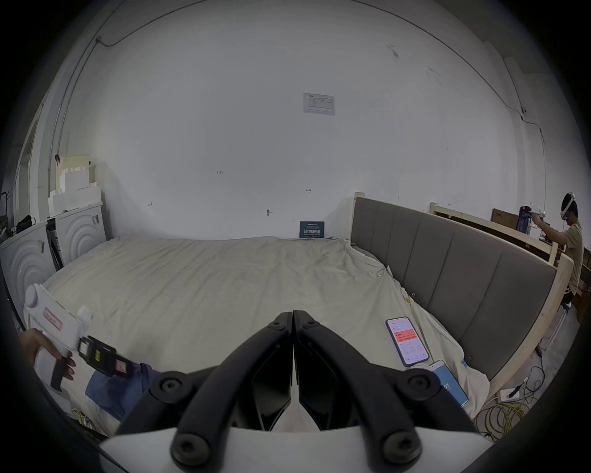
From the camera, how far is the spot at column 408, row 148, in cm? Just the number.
110.6

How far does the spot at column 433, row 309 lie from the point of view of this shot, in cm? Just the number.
39.2

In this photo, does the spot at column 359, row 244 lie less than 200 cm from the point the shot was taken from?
Yes

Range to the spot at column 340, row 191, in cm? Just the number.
117.8

